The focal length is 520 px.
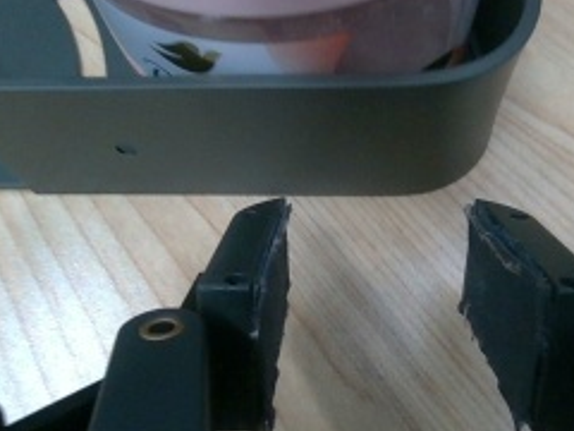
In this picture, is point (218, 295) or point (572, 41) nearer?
point (218, 295)

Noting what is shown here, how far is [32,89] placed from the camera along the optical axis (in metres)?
0.103

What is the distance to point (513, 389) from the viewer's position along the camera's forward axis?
0.076 metres

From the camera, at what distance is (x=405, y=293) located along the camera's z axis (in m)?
0.117

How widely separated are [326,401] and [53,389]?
60 mm

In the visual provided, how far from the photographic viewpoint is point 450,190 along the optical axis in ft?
0.419

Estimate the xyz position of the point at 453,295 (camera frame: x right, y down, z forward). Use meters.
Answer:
(0.038, 0.018, 0.116)

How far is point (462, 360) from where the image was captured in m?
0.109

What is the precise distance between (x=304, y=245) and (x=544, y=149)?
6.7 centimetres

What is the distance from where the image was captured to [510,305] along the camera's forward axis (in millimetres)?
75

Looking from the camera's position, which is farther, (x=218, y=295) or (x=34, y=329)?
(x=34, y=329)

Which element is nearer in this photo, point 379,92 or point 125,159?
point 379,92

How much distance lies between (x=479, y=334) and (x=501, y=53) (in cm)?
5.3

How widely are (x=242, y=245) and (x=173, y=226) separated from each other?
0.056 metres

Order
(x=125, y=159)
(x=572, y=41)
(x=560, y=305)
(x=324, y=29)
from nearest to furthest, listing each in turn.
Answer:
(x=560, y=305), (x=324, y=29), (x=125, y=159), (x=572, y=41)

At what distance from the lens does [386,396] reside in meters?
0.108

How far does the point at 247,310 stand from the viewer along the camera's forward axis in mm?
70

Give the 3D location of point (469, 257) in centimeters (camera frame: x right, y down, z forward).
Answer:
(3.3, 0.7, 9.1)

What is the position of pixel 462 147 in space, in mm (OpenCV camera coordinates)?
(40, -16, 116)

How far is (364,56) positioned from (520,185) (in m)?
0.057

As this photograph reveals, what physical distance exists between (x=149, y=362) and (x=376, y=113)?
64mm

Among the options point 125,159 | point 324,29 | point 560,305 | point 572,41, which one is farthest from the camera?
point 572,41

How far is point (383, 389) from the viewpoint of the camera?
10.8 cm
